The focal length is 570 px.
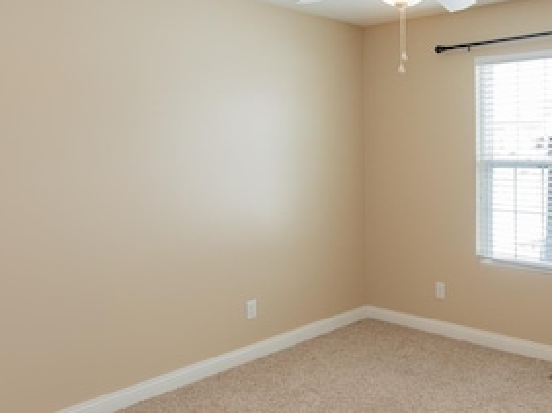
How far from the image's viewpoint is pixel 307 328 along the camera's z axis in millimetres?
4354

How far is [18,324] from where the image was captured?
3.16 metres

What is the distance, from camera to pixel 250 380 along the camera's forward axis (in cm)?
370

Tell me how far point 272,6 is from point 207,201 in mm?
1399

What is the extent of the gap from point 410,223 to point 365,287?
2.41 ft

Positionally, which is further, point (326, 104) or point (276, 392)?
point (326, 104)

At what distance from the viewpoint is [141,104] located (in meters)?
3.46

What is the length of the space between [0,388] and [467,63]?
323 cm

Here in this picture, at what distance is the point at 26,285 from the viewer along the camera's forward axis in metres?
3.17

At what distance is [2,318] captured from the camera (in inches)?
122

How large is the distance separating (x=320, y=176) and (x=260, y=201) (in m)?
0.57

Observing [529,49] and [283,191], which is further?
[283,191]

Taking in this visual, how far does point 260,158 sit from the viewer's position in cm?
403

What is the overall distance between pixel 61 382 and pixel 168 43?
1.90 metres

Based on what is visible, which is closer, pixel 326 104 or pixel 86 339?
pixel 86 339

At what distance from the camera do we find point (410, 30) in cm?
420

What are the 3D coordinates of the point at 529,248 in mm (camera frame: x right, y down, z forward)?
(1705, 294, 3645)

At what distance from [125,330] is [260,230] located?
1.03 metres

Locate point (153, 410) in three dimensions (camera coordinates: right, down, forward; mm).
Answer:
(-615, 1086, 3437)

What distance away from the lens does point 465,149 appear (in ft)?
12.8

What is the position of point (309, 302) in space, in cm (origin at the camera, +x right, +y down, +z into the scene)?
(27, 71, 439)
